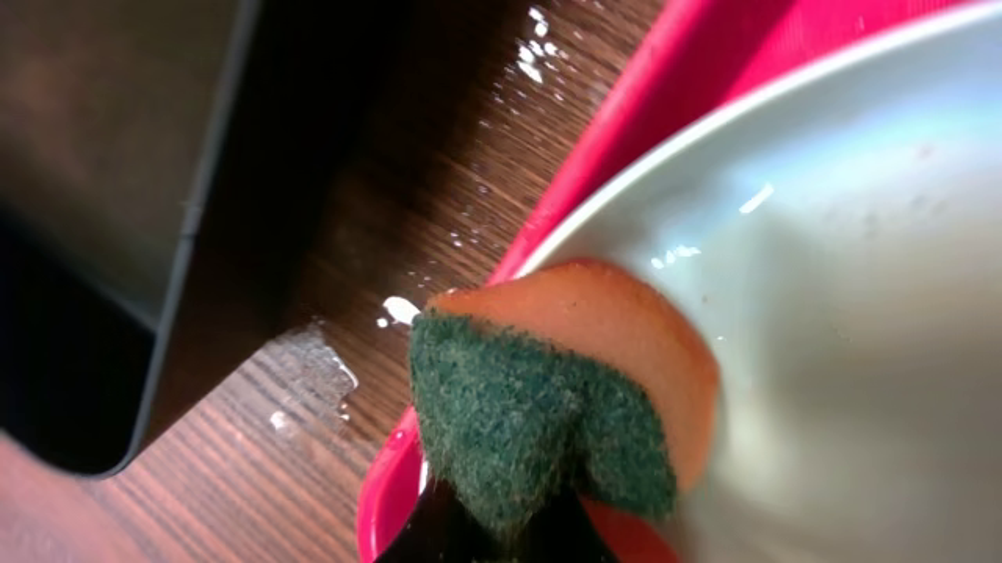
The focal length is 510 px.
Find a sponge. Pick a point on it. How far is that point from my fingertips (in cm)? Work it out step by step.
Where the fingertips would meet: pixel (496, 462), depth ≈ 9.5 cm
Sponge: pixel (565, 366), depth ≈ 7.4 cm
Forward = object depth - fingertip depth = 7.4 - 9.5 = -2.1 cm
Right of the fingertips ≈ 1.0 cm
Down from the fingertips ≈ -2.2 cm
Distance = sqrt(forward^2 + right^2 + down^2) = sqrt((-2.1)^2 + 1.0^2 + (-2.2)^2) = 3.2 cm
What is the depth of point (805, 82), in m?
0.07
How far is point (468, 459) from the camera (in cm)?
7.1
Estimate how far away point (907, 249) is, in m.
0.08
